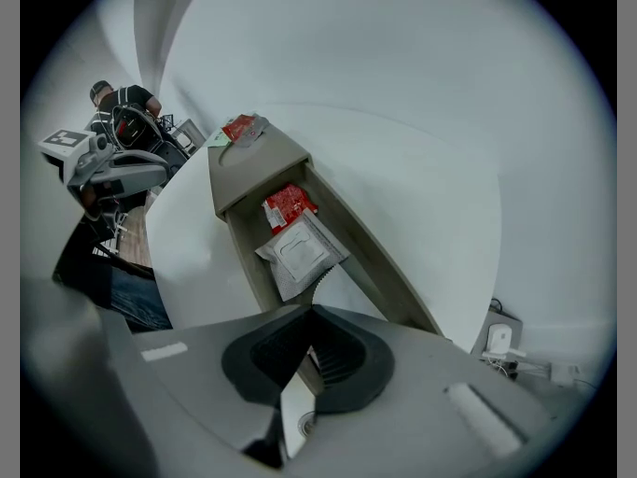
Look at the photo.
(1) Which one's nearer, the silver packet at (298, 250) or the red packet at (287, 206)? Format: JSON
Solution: {"estimate": "silver packet"}
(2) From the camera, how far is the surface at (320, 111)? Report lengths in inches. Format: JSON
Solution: {"estimate_in": 11.8}
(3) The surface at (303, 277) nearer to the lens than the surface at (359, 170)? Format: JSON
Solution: {"estimate": true}
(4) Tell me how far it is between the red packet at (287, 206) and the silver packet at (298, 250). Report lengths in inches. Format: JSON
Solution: {"estimate_in": 2.3}
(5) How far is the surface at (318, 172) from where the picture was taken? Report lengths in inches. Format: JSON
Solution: {"estimate_in": 8.4}
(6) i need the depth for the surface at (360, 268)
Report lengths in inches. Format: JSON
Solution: {"estimate_in": 5.5}
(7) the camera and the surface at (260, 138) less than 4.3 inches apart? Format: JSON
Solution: {"estimate": false}
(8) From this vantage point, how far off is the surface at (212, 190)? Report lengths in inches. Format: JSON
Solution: {"estimate_in": 5.6}
